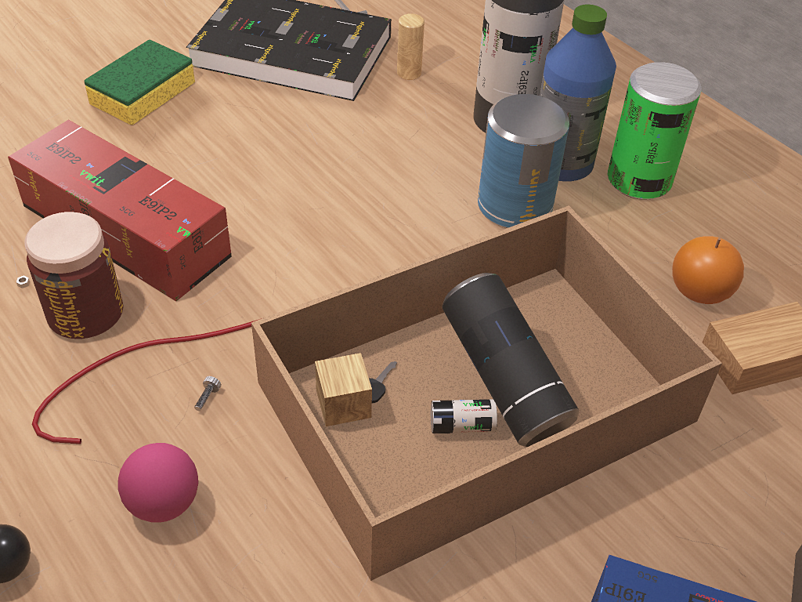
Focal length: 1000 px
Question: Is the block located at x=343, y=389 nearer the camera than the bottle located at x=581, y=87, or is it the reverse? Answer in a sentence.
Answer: Looking at the block located at x=343, y=389 and the bottle located at x=581, y=87, what sits nearer the lens is the block.

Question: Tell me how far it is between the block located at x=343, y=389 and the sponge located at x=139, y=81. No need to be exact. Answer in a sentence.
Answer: The vector from the block located at x=343, y=389 to the sponge located at x=139, y=81 has a length of 19 inches.

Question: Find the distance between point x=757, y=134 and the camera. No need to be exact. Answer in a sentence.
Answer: Point x=757, y=134 lies at roughly 42 inches from the camera.

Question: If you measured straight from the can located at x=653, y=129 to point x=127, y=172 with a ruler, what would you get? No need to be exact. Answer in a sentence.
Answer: Going straight from the can located at x=653, y=129 to point x=127, y=172 covers 19 inches.

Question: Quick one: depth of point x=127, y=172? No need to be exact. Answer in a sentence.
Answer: In this image, the depth of point x=127, y=172 is roughly 36 inches.

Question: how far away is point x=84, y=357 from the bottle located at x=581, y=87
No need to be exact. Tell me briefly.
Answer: Straight-line distance, the bottle located at x=581, y=87 to point x=84, y=357: 20 inches.

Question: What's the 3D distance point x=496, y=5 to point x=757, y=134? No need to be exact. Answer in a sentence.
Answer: Point x=757, y=134 lies at a distance from point x=496, y=5 of about 13 inches.

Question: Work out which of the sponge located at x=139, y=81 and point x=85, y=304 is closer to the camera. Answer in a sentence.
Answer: Between point x=85, y=304 and the sponge located at x=139, y=81, the nearer to the camera turns out to be point x=85, y=304.

